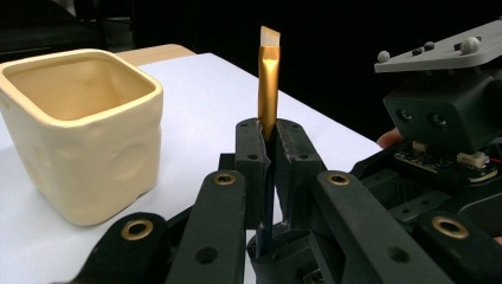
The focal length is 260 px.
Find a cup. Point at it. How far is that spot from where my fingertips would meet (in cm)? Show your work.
Where the fingertips would meet: pixel (272, 159), depth ≈ 11.4 cm
Cup: pixel (81, 101), depth ≈ 21.8 cm
Ahead = object depth - fingertip depth = 21.8 - 11.4 = 10.4 cm
Right of the fingertips ≈ -15.4 cm
Down from the fingertips ≈ -4.2 cm
Straight-line distance = sqrt(ahead^2 + right^2 + down^2) = sqrt(10.4^2 + (-15.4)^2 + (-4.2)^2) = 19.1 cm
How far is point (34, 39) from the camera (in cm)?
80.2
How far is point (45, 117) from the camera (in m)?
0.14
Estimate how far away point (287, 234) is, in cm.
12.2
